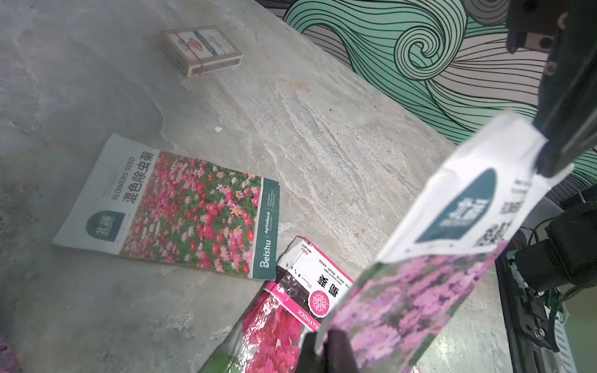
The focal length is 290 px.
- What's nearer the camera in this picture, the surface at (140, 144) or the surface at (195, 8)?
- the surface at (140, 144)
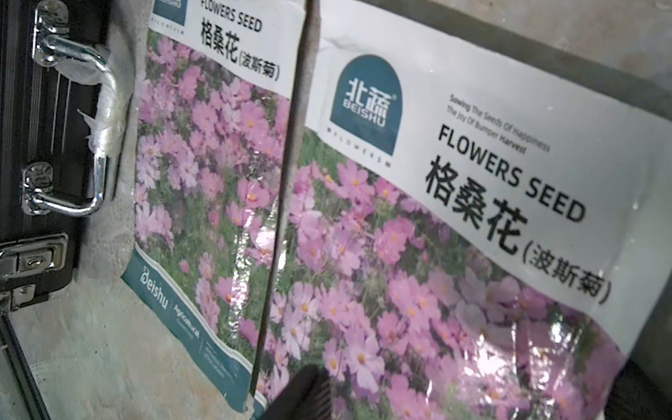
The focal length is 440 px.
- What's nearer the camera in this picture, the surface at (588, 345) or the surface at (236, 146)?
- the surface at (588, 345)
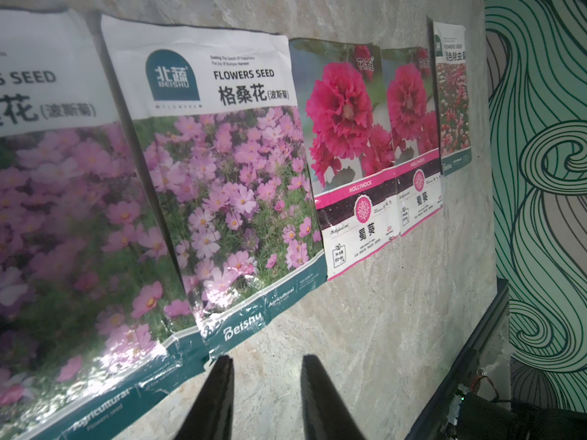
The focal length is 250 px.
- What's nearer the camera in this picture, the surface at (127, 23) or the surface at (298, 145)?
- the surface at (127, 23)
